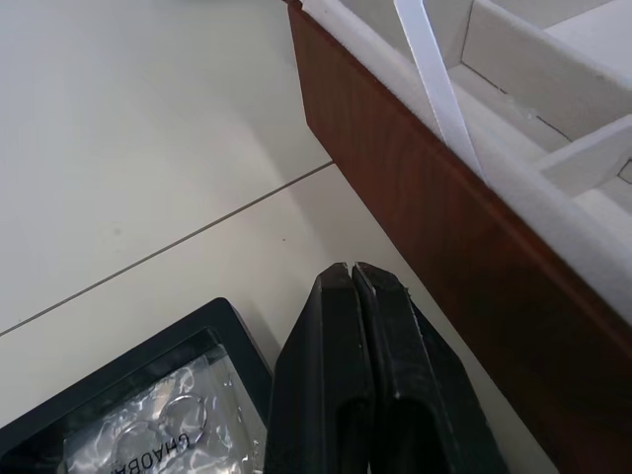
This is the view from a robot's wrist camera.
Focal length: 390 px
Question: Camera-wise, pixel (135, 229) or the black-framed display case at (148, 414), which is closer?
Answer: The black-framed display case at (148, 414)

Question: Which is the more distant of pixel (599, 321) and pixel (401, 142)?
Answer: Pixel (401, 142)

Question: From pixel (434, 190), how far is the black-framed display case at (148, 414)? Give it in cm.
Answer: 9.8 cm

